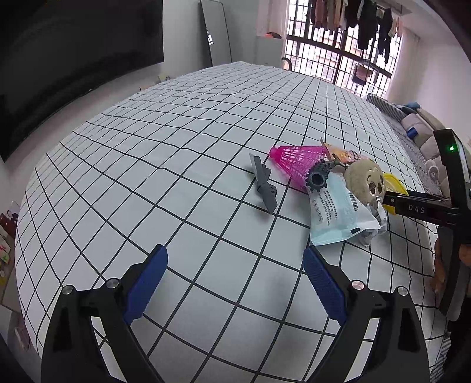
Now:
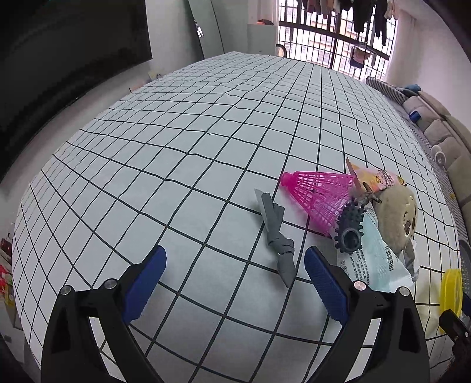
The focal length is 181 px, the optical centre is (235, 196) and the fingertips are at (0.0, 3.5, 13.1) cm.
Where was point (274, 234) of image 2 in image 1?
[261, 181]
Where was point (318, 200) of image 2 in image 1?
[295, 162]
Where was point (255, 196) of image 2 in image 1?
[249, 159]
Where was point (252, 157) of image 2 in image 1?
[249, 139]
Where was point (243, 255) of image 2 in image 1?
[238, 197]
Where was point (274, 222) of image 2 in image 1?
[262, 174]
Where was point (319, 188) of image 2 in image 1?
[297, 154]
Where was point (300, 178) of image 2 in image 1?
[284, 150]
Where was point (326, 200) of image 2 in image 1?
[301, 161]
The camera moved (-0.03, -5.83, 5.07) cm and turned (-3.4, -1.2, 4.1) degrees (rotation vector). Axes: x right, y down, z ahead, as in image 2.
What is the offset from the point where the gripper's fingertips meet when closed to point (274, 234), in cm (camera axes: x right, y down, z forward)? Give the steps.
Match in image 1: (261, 181)
Lens distortion: small
Without the rotation = (261, 181) rotated by (3.4, 1.2, -4.1) degrees = (264, 168)
Disparity in y = 168 − 234 = -66 px
Pixels from centre = 168 − 196 = -28 px
Depth = (focal length × move down − pixels from centre × move ahead) / disparity = (181 × (-5.83) − (-28) × 5.07) / (-66) = (-1055.23 − (-141.96)) / (-66) = -913.27 / (-66) = 13.8 cm
Right of the camera = (x − centre x) × depth / focal length = (274 − 235) × 13.8 / 181 = 3.0 cm
Down from the camera = (y − centre y) × depth / focal length = (234 − 196) × 13.8 / 181 = 2.9 cm
From the fingertips = (right, down, depth) − fingertips = (3.0, 2.9, 13.8) − (0.0, 3.5, 13.1) = (3.0, -0.6, 0.7) cm
Between the fingers? maybe
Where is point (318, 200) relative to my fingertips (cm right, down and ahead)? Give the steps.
Match in image 1: (295, 162)
Lens distortion: small
Without the rotation = (295, 162) rotated by (3.4, 1.2, -4.1) degrees = (297, 146)
Disparity in y = 146 − 200 = -54 px
Pixels from centre = 146 − 196 = -50 px
Depth = (focal length × move down − pixels from centre × move ahead) / disparity = (181 × (-5.83) − (-50) × 5.07) / (-54) = (-1055.23 − (-253.5)) / (-54) = -801.73 / (-54) = 14.8 cm
Right of the camera ≈ 7.3 cm
Down from the camera ≈ 0.3 cm
From the fingertips = (right, down, depth) − fingertips = (7.3, 0.3, 14.8) − (0.0, 3.5, 13.1) = (7.3, -3.2, 1.7) cm
Between the fingers? no
